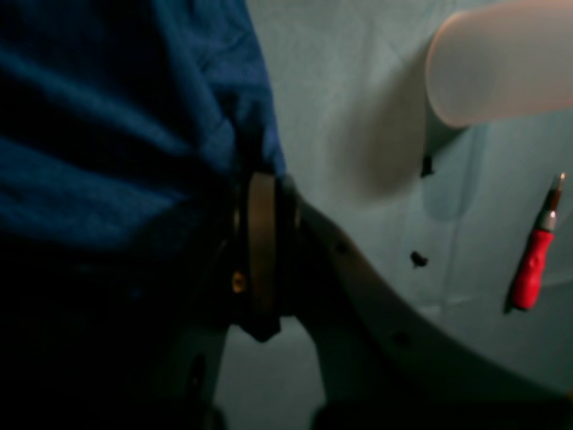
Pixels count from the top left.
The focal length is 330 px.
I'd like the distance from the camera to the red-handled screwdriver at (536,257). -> approximately 36.1 cm
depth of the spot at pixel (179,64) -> approximately 13.8 cm
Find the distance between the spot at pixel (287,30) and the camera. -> approximately 19.0 cm
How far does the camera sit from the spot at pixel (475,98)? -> approximately 23.5 cm
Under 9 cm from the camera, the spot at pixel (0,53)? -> no
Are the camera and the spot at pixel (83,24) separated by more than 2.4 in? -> yes
